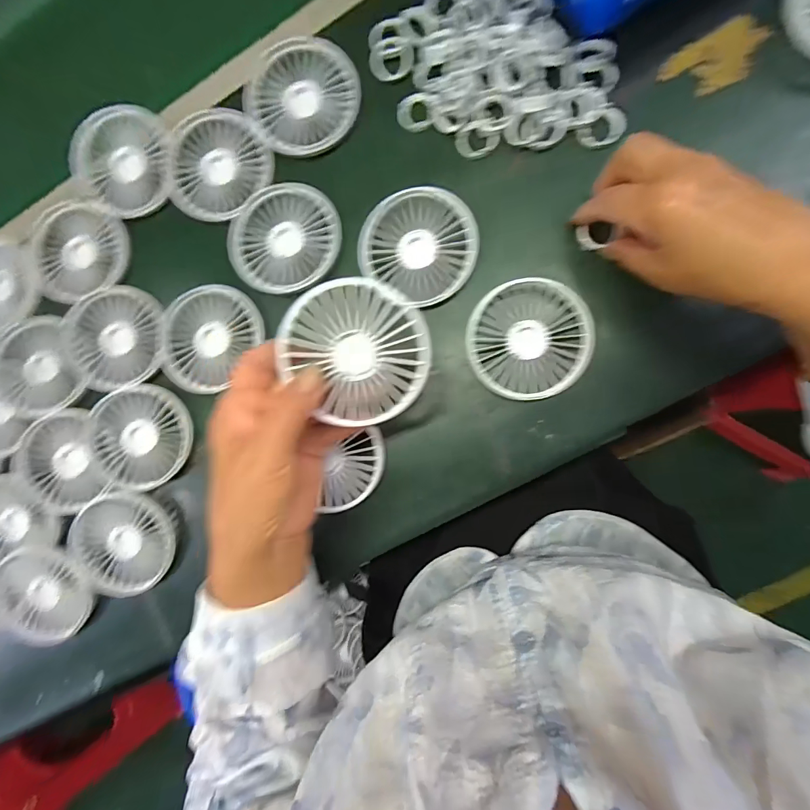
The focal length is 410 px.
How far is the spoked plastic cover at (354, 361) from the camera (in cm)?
24.0
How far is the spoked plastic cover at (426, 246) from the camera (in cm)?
31.1
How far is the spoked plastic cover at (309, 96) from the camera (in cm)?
32.9
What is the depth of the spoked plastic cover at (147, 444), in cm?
35.3
